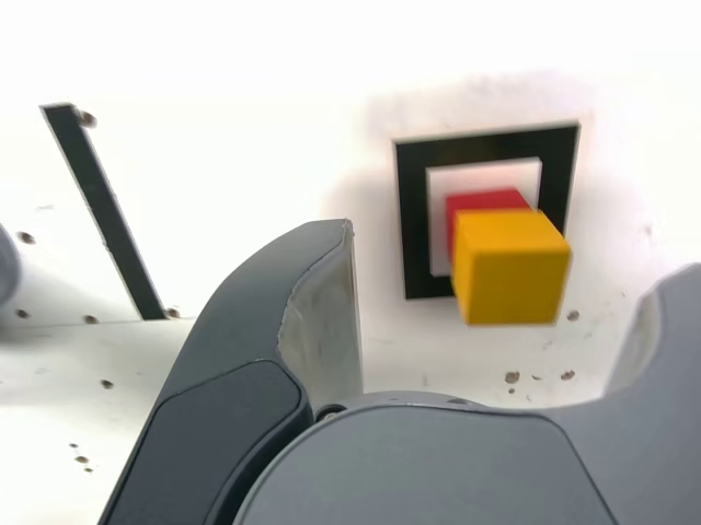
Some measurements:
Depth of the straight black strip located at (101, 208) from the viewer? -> The distance between the lens and the straight black strip located at (101, 208) is 26.3 centimetres.
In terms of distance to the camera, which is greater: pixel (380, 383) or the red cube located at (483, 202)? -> From the camera's viewpoint, the farther of pixel (380, 383) and the red cube located at (483, 202) is pixel (380, 383).
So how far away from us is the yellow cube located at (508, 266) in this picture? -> The scene depth at the yellow cube located at (508, 266) is 18.2 centimetres.
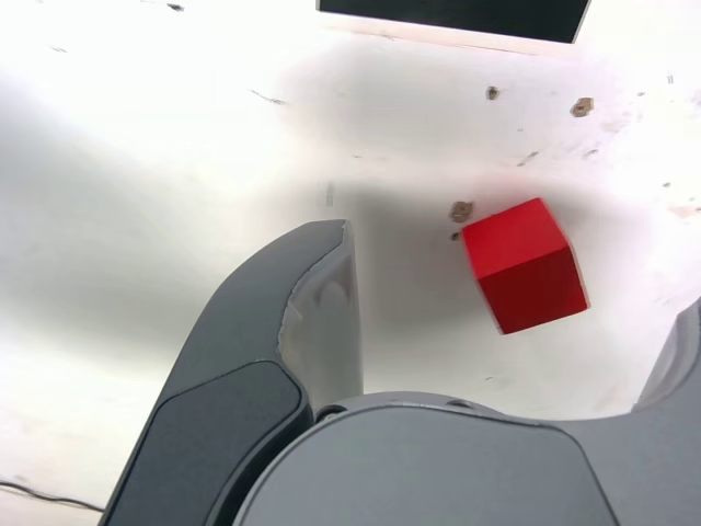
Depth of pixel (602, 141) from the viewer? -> The distance between the lens and pixel (602, 141) is 18.5 centimetres.
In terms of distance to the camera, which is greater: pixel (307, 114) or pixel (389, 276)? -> From the camera's viewpoint, the farther of pixel (307, 114) and pixel (389, 276) is pixel (389, 276).
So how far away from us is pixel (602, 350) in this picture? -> The scene depth at pixel (602, 350) is 26.2 centimetres.
